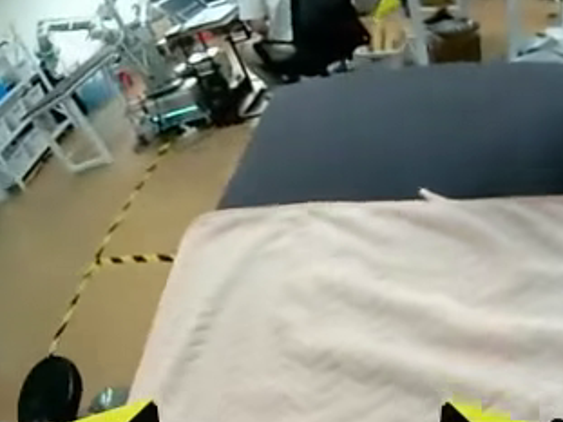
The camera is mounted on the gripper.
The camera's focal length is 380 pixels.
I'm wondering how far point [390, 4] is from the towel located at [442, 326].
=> approx 346 mm
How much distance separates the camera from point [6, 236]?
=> Point [6, 236] sits about 2668 mm away.
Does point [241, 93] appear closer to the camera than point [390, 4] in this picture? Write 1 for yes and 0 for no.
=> 0
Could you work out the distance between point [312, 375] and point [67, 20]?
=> That's roughly 2469 mm.
